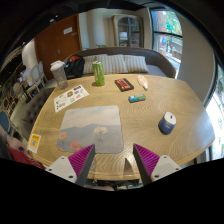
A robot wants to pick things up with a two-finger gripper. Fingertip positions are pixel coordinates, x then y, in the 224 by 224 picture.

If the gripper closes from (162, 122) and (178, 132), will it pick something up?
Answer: No

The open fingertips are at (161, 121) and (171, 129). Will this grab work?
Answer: No

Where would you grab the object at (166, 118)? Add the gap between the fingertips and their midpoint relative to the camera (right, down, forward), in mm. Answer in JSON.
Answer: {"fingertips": [[159, 118], [174, 130]], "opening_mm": 87, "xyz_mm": [223, 51, 302]}

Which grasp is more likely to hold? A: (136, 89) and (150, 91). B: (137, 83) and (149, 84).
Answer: B

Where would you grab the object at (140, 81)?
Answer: [[137, 82], [148, 83]]

